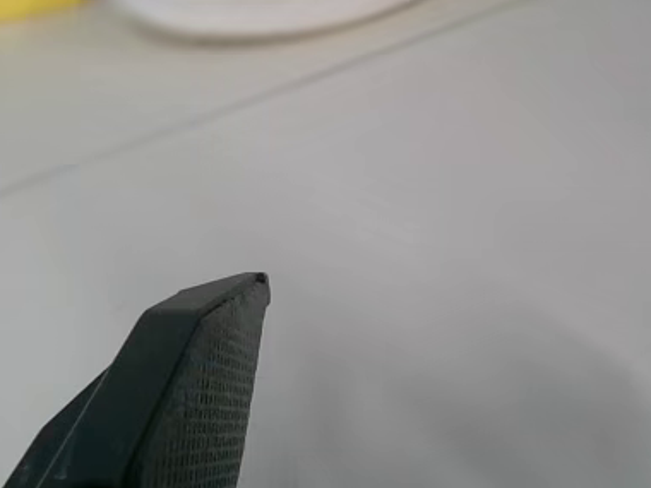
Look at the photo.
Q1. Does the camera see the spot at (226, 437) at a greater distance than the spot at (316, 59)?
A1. no

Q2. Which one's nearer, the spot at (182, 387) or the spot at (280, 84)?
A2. the spot at (182, 387)

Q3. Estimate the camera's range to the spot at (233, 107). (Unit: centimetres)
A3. 26.2 cm

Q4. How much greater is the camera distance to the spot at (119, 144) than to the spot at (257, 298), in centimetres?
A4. 15.2 cm

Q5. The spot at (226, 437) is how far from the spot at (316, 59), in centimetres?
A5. 22.0 cm

